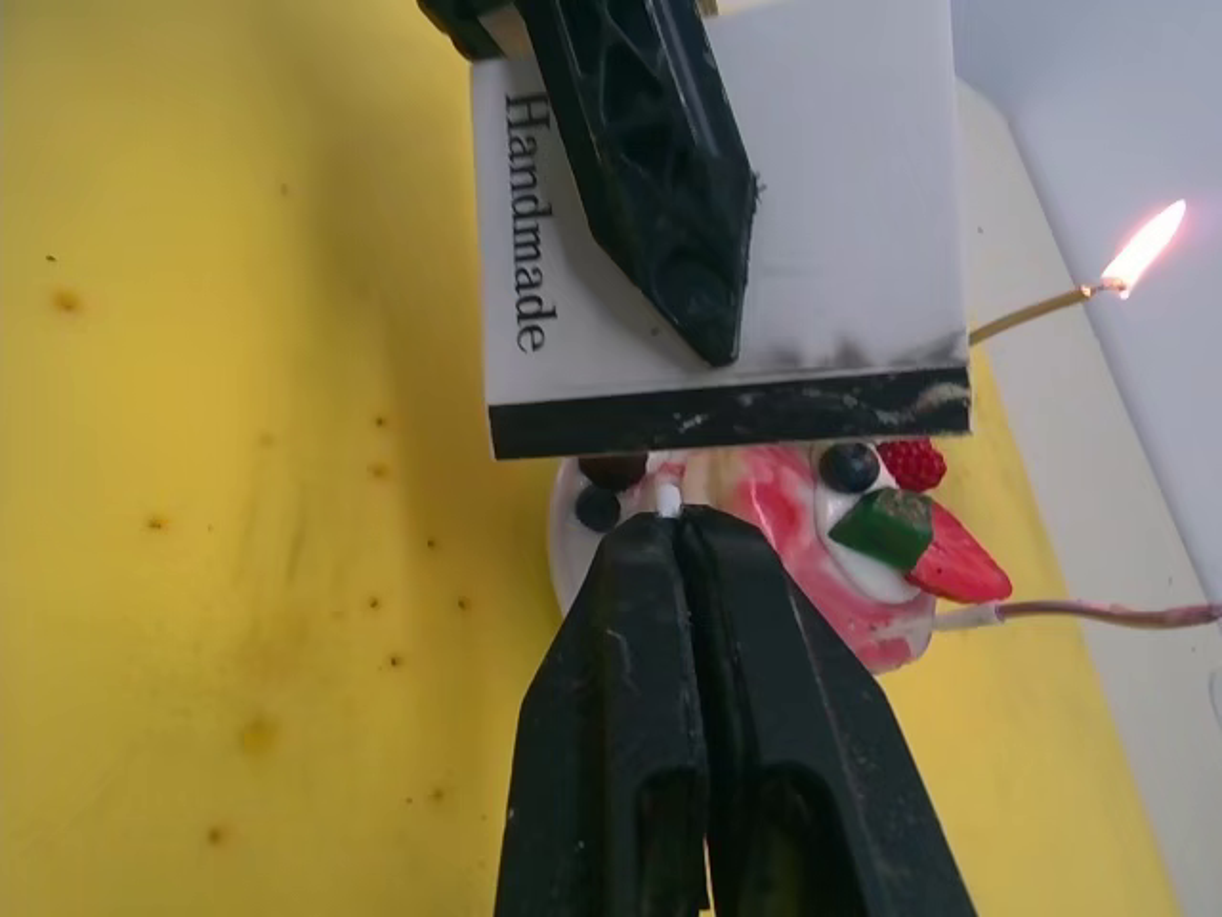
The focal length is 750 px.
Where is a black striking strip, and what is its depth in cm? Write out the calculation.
Pixel: (919, 402)
Edges: (492, 429), (968, 399)
Size in the image = √((968 − 492)² + (429 − 399)²) = 477 px
Real size ≈ 7.9 cm
Distance = focal length × real size / size in the image = 750 × 7.9 / 477 = 12.4 cm
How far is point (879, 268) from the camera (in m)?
0.117
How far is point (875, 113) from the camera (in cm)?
11.9
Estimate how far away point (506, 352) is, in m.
0.134
